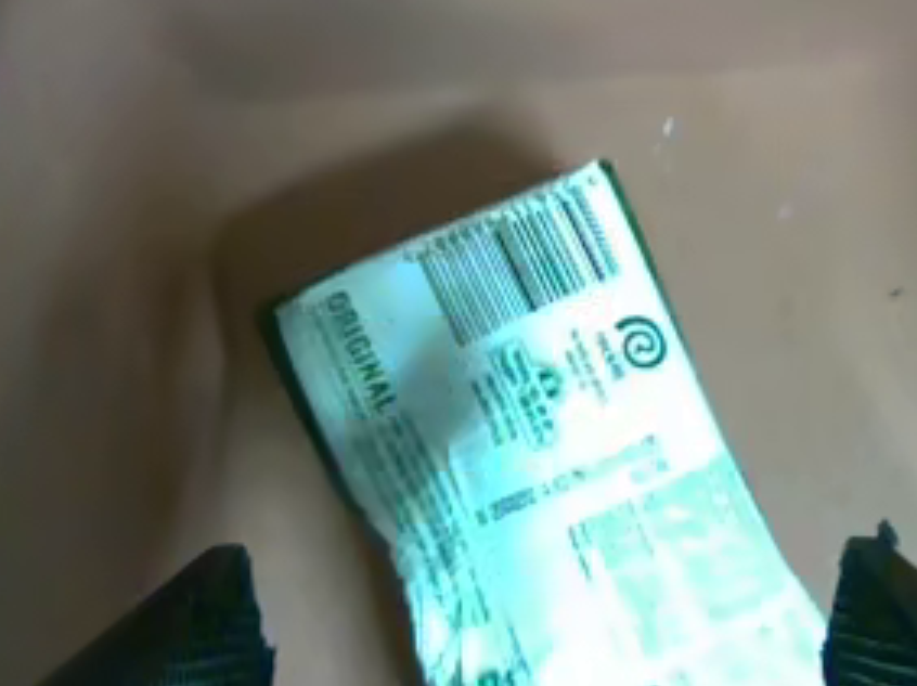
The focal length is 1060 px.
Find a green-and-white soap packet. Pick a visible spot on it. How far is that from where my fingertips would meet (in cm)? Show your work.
Where the fingertips would meet: at (543, 599), depth ≈ 9.5 cm
Green-and-white soap packet: at (538, 489), depth ≈ 14.5 cm
Ahead = object depth - fingertip depth = 14.5 - 9.5 = 5.0 cm
Right of the fingertips ≈ -0.1 cm
Down from the fingertips ≈ 0.2 cm
Distance = √(ahead² + right² + down²) = √(5.0² + (-0.1)² + 0.2²) = 5.0 cm
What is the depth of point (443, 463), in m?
0.145
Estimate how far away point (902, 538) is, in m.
0.171
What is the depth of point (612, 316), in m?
0.149
